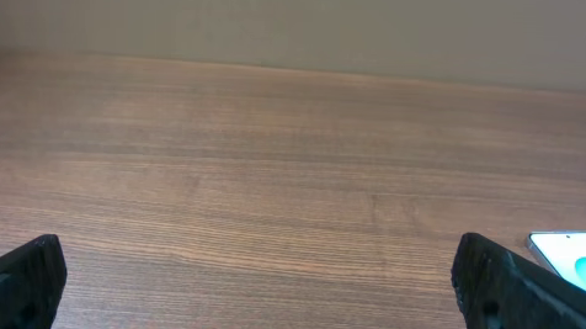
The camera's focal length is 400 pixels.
Tell me whether the jaws would still fall short of the phone once pushed 10 cm along their axis. Answer: Yes.
Tell me the horizontal and vertical moves to align the end effector with the phone. Answer: Pointing the fingers straight at the phone calls for a shift of 25.8 cm to the right and 16.9 cm down.
